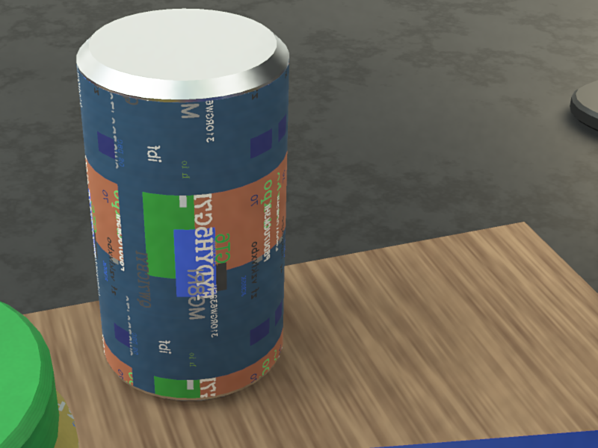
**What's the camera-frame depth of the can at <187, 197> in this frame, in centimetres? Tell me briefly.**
Estimated at 31.0 cm.

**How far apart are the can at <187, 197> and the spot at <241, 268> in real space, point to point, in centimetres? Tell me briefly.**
They're about 3.4 cm apart.

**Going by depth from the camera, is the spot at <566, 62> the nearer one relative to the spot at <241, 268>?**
No.

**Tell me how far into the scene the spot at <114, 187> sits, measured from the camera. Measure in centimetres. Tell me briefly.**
It's about 31.6 cm away.

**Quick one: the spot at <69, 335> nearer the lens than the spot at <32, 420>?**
No.

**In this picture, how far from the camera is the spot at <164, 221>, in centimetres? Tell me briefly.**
It's 31.5 cm away.

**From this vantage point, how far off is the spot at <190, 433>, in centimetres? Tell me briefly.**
Somewhere near 34.6 cm.

